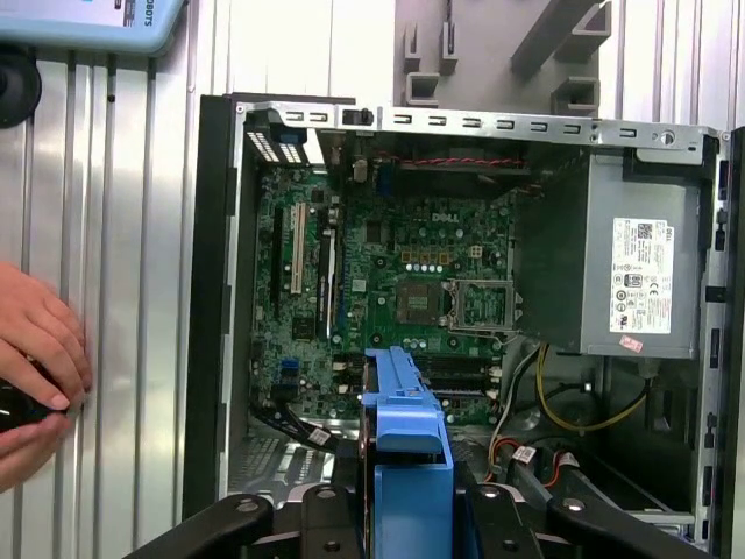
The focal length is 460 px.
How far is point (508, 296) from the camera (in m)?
0.44
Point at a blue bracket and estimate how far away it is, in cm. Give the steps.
Pixel: (412, 488)
Edges: (378, 456), (449, 450)
Apparent size = √((449 − 378)² + (456 − 450)²) = 71 px
Actual size ≈ 2.0 cm
Depth = focal length × actual size ÷ apparent size = 460 × 2.0 ÷ 71 = 13.0 cm
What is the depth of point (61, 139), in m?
0.46
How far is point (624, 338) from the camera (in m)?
0.31
